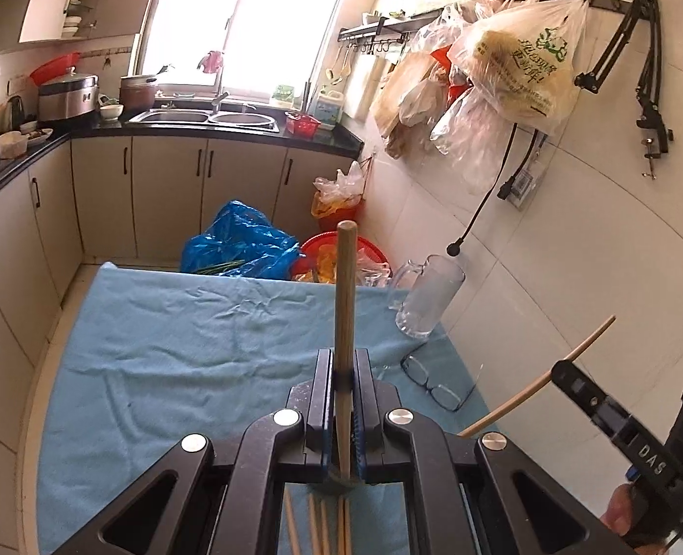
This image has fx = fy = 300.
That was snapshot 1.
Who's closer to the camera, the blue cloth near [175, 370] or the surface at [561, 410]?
blue cloth near [175, 370]
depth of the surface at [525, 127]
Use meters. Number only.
0.526
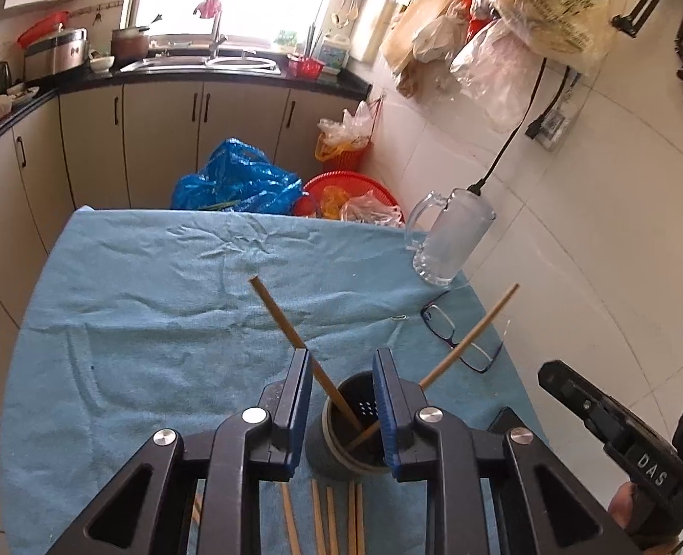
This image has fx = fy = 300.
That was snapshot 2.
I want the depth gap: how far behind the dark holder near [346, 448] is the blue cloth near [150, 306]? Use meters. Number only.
0.112
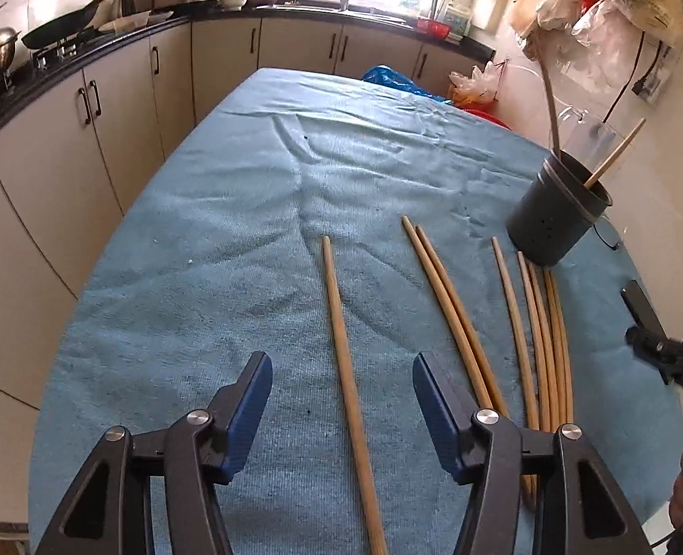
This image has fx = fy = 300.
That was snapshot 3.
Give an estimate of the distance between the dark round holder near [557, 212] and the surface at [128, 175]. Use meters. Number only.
1.269
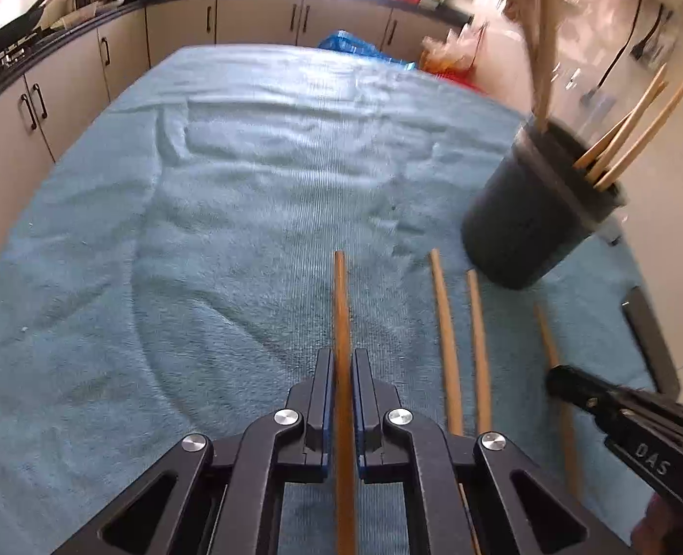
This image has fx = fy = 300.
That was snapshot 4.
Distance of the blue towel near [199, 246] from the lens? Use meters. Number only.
0.155
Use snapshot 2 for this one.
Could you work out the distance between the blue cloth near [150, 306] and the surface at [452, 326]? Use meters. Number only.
0.418
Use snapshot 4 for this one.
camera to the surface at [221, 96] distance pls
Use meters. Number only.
0.246
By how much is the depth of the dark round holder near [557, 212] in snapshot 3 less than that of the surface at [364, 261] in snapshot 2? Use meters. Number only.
0.259
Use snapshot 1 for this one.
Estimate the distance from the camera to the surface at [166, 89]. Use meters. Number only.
1.327
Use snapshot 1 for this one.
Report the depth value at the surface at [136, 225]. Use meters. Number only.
1.236
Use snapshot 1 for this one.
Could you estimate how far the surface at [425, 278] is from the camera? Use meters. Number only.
0.520
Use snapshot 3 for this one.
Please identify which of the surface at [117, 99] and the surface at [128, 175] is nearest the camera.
surface at [117, 99]
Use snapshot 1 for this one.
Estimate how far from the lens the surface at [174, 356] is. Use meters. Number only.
0.378
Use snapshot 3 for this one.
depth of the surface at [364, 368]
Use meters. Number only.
0.168
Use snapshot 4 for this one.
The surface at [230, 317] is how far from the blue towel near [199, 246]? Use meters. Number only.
0.047
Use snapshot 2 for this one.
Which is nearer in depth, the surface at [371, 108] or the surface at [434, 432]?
surface at [434, 432]
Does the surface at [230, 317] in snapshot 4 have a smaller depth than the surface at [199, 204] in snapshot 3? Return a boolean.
true
